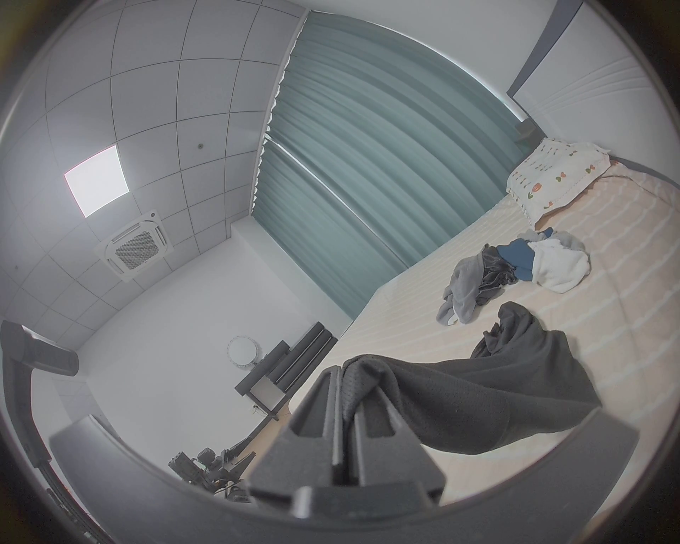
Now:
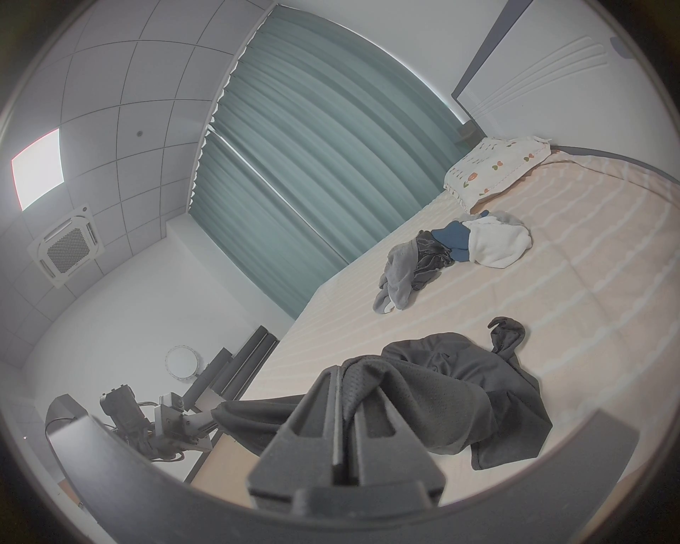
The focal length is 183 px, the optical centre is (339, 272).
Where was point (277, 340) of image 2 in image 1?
[335, 338]
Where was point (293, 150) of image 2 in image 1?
[350, 155]
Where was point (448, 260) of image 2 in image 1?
[512, 278]
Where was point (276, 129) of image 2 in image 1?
[332, 135]
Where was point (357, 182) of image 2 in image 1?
[416, 184]
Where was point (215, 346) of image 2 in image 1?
[274, 338]
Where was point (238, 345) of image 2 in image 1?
[296, 339]
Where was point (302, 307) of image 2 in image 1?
[361, 308]
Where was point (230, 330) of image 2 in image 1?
[290, 324]
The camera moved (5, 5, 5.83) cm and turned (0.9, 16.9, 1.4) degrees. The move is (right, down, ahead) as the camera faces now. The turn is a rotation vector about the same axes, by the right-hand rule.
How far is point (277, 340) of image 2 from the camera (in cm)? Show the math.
Same point in image 1: (335, 338)
Lens distortion: small
Corrected for the turn = (335, 338) rotated by (-0.9, -16.9, -1.4) degrees = (281, 346)
Shift in y = 346 − 340 = 6 px, too small to triangulate
Depth ≈ 277.2 cm
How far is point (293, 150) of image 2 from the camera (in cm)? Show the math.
Same point in image 1: (350, 155)
Lens distortion: too large to triangulate
Depth ≈ 156.1 cm
